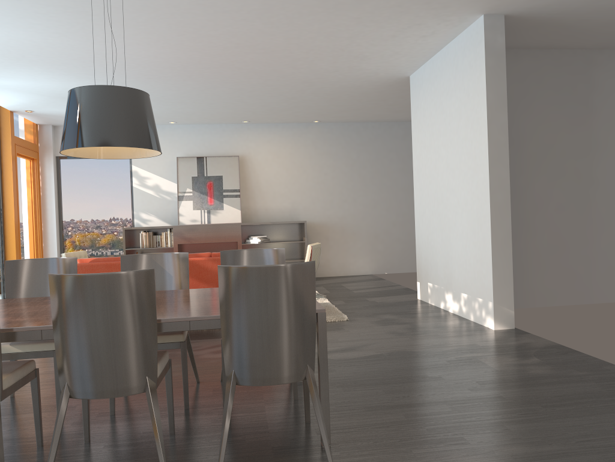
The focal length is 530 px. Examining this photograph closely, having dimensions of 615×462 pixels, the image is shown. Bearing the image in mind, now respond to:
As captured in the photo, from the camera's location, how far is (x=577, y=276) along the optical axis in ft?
21.6

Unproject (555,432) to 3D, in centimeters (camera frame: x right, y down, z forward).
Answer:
(131, 108, 281)

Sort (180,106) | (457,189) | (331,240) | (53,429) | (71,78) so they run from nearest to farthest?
(53,429), (457,189), (71,78), (180,106), (331,240)

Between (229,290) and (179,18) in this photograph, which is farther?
(179,18)

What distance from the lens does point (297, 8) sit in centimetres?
497

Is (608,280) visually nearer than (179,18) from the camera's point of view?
No

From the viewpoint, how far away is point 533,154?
6494mm

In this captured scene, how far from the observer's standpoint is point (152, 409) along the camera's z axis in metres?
2.48

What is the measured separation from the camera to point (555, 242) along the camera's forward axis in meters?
6.54

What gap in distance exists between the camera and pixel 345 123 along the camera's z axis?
1095 centimetres

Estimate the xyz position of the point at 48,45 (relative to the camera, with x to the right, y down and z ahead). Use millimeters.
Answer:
(-2784, -1940, 5721)

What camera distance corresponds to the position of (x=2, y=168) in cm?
871

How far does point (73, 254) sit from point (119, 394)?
5986 mm

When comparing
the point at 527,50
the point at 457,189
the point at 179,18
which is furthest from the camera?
the point at 527,50

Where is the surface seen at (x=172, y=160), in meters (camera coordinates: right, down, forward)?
(-2.65, -1.30, 10.48)

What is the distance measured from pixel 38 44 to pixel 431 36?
13.9 feet

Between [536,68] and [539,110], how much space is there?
512 mm

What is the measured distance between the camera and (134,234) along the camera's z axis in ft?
33.6

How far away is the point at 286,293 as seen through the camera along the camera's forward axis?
8.15 feet

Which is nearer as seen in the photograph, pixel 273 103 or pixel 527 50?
pixel 527 50

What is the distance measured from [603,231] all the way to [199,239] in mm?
6567

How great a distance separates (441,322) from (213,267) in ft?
8.42

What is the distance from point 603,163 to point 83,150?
6073 millimetres
